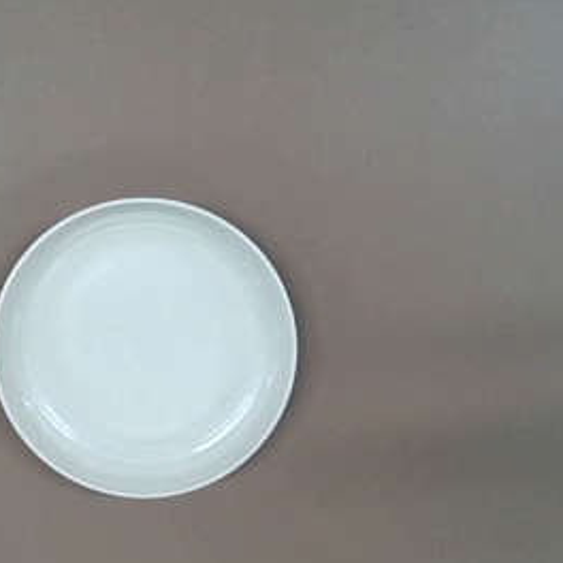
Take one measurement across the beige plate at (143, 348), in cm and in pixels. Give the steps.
Actual span ≈ 19.8 cm
Opposite edges: (143, 199), (143, 497)
Span in the image = 497 - 199 = 298 px
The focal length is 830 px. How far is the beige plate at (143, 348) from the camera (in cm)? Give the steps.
Depth = focal length · actual span / span in the image = 830 · 19.8 / 298 = 55.1 cm
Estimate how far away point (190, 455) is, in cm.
56.2
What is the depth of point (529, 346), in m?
0.555
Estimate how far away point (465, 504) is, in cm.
57.7
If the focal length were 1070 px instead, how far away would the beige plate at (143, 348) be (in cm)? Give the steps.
Depth = focal length · actual span / span in the image = 1070 · 19.8 / 298 = 71.1 cm
